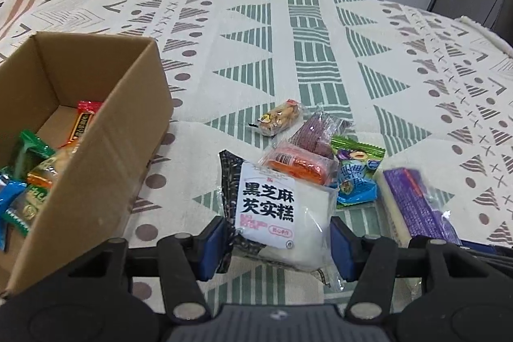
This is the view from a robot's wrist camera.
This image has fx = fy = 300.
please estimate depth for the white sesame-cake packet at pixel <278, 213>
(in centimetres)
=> 13.4
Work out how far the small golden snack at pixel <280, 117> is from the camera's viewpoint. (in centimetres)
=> 28.8
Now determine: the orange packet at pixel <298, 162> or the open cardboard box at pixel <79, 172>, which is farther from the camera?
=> orange packet
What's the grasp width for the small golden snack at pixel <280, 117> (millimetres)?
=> 24
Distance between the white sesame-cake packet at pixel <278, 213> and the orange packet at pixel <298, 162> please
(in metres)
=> 0.117
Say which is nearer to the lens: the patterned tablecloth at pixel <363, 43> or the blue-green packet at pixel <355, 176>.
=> blue-green packet
